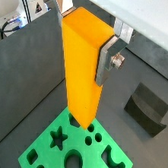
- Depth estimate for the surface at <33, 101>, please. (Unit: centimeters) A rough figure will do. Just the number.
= 43
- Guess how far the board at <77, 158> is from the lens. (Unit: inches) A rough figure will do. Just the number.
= 15
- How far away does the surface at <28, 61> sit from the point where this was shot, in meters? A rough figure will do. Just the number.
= 0.42
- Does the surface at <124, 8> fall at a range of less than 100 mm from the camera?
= Yes
